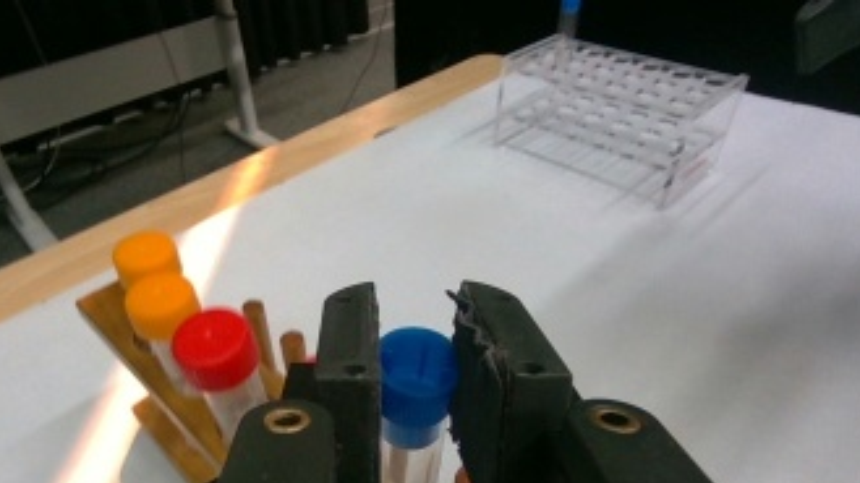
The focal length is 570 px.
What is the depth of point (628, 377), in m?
0.297
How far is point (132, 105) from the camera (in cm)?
212.5
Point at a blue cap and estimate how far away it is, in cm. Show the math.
Location: (414, 348)
Endpoints: (417, 329), (421, 447)
Size in pixels = sqrt((421 - 417)^2 + (447 - 329)^2) = 118 px
Physical size ≈ 2.0 cm
Distance = focal length * physical size / size in pixels = 570 * 2.0 / 118 = 9.7 cm
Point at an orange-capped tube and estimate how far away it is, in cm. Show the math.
Location: (145, 254)
Endpoints: (117, 265), (177, 246)
Size in pixels = sqrt((177 - 117)^2 + (265 - 246)^2) = 63 px
Physical size ≈ 2.0 cm
Distance = focal length * physical size / size in pixels = 570 * 2.0 / 63 = 18.1 cm
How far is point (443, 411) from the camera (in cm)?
9.6
